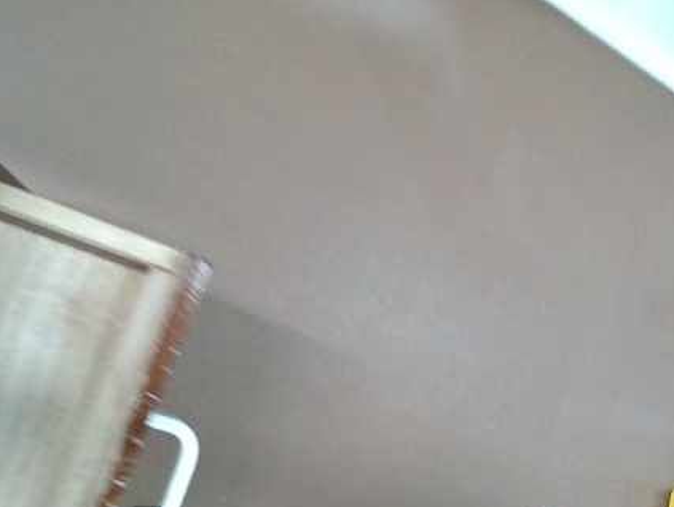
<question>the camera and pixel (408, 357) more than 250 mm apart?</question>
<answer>Yes</answer>
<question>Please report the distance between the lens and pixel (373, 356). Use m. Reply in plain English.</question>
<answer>The distance between the lens and pixel (373, 356) is 0.509 m.</answer>
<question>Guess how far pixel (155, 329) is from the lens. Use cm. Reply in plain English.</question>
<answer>Seen from the camera, pixel (155, 329) lies at a depth of 29.0 cm.</answer>
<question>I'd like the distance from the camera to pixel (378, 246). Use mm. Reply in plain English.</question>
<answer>The range from the camera to pixel (378, 246) is 515 mm.</answer>
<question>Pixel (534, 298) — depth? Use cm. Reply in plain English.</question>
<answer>The depth of pixel (534, 298) is 56.1 cm.</answer>
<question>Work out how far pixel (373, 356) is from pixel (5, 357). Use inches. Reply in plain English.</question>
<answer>distance from pixel (373, 356) to pixel (5, 357) is roughly 10.8 in</answer>
